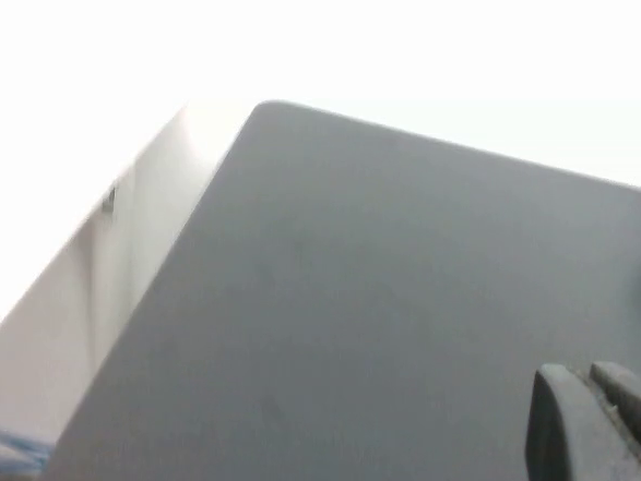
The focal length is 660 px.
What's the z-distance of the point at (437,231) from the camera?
20.7 in
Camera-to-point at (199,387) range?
13.6 in
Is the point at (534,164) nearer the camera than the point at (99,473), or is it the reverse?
the point at (99,473)
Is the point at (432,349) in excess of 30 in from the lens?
no
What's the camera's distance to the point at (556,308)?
18.6 in
